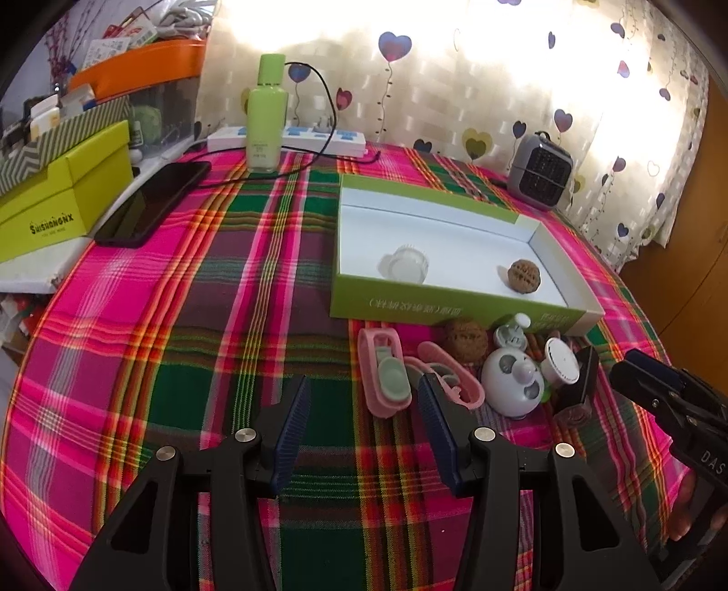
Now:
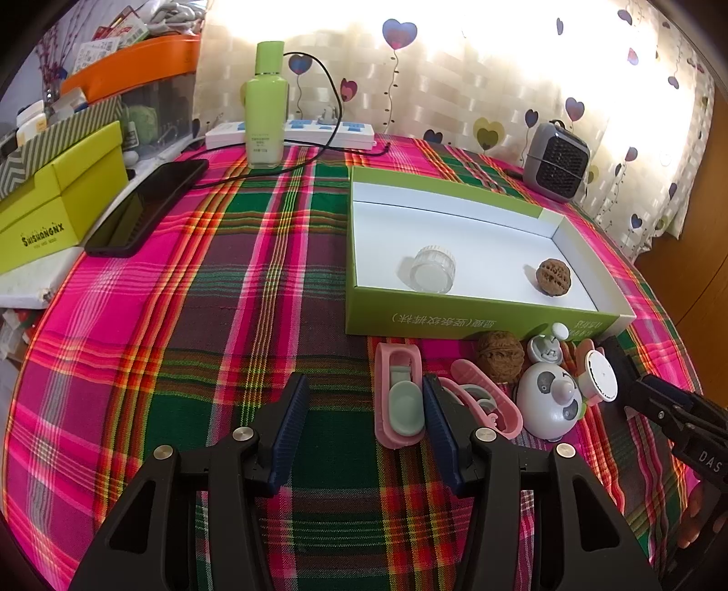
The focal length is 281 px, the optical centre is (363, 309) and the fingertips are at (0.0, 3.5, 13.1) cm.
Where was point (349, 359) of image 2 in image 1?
[332, 337]
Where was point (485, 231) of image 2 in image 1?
[463, 235]
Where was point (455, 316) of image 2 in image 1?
[425, 303]
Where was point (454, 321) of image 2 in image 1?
[423, 307]
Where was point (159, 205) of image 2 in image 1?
[166, 202]
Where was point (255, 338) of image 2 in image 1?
[252, 318]
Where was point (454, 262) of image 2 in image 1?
[427, 259]
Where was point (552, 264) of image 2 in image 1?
[522, 264]
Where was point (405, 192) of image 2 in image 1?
[390, 198]
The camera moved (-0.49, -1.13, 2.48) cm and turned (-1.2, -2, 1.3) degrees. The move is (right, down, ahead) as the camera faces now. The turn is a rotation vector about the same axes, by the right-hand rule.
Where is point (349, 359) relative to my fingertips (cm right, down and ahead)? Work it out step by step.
In image 1: (332, 337)
Lens distortion: small
Without the rotation = (332, 337) rotated by (1.2, 2, -1.3) degrees = (343, 332)
Shift in y = 332 - 359 = -27 px
Pixels from centre = 332 - 309 = 23 px
Depth = (focal length · move down - pixels from centre · move ahead) / shift = (281 · (-1.13) - 23 · 2.48) / (-27) = (-317.53 - 57.04) / (-27) = -374.57 / (-27) = 13.9 cm
Right of the camera = (x - centre x) · depth / focal length = (349 - 363) · 13.9 / 281 = -0.7 cm
Down from the camera = (y - centre y) · depth / focal length = (359 - 309) · 13.9 / 281 = 2.5 cm
Offset = (right, down, depth) - fingertips = (-0.7, 2.5, 13.9) - (0.0, 3.5, 13.1) = (-0.7, -1.0, 0.8) cm
Would closing now pinch that exact spot? maybe
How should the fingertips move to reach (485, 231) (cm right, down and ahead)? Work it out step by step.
In image 1: (463, 235)
Lens distortion: too large to triangulate
Depth by eye ≈ 24.1 cm
Right of the camera ≈ 11.6 cm
Down from the camera ≈ -7.3 cm
Offset = (right, down, depth) - fingertips = (11.6, -7.3, 24.1) - (0.0, 3.5, 13.1) = (11.6, -10.8, 11.0) cm
Would closing now pinch that exact spot? no
